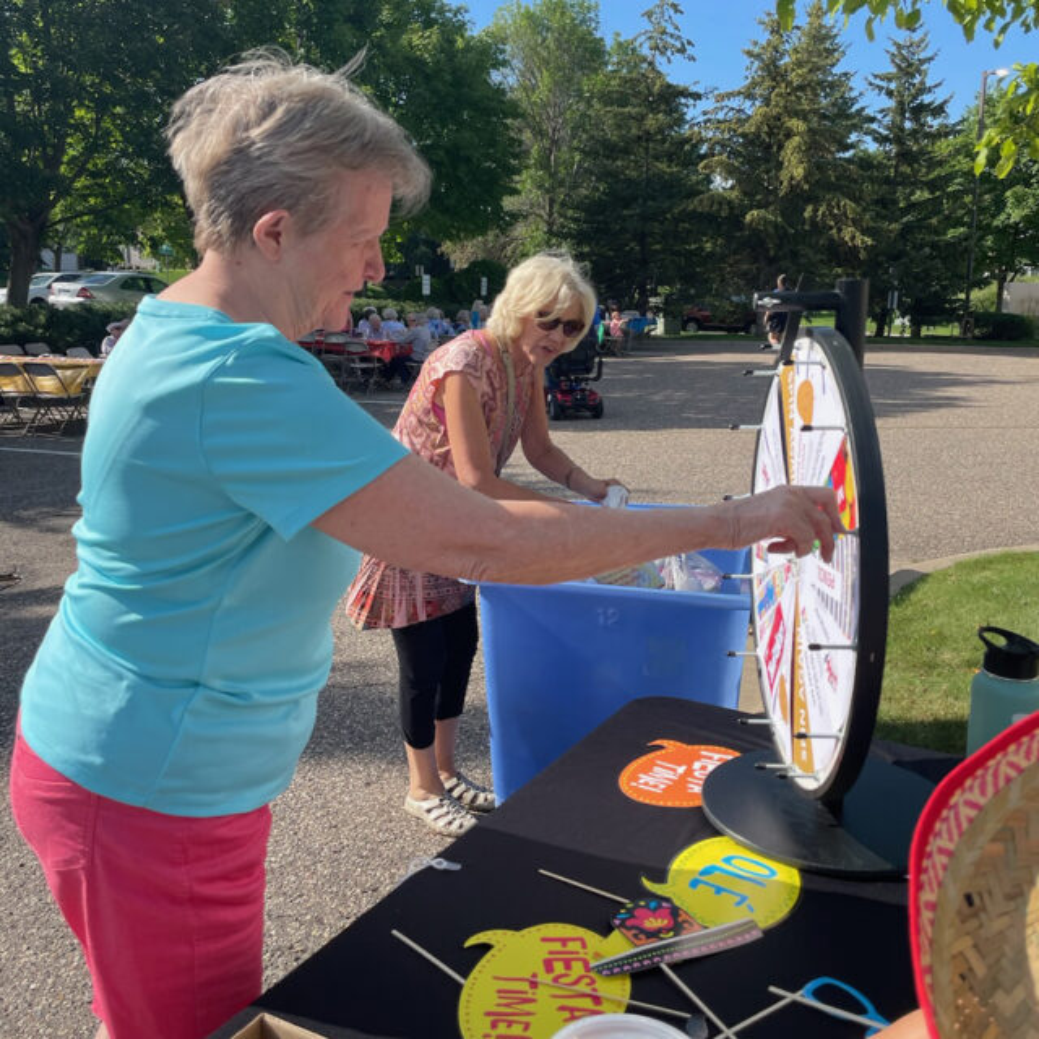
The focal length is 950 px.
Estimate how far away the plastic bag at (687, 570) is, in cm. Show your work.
Edge pixels: (660, 574), (722, 574)
Real size ≈ 17.3 cm
Size in pixels = 722 - 660 = 62 px
Depth = focal length · real size / size in pixels = 950 · 17.3 / 62 = 265.1 cm
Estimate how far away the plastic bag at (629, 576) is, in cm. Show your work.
Edge pixels: (594, 578), (663, 578)
Real size ≈ 18.6 cm
Size in pixels = 663 - 594 = 69 px
Depth = focal length · real size / size in pixels = 950 · 18.6 / 69 = 256.1 cm
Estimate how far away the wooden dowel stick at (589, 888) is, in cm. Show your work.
Edge pixels: (537, 870), (631, 903)
Real size ≈ 15.8 cm
Size in pixels = √((631 - 537)² + (903 - 870)²) = 100 px
Depth = focal length · real size / size in pixels = 950 · 15.8 / 100 = 150.1 cm
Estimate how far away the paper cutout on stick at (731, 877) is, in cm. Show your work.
Edge pixels: (670, 862), (788, 915)
Real size ≈ 20.7 cm
Size in pixels = √((788 - 670)² + (915 - 862)²) = 129 px
Depth = focal length · real size / size in pixels = 950 · 20.7 / 129 = 152.4 cm
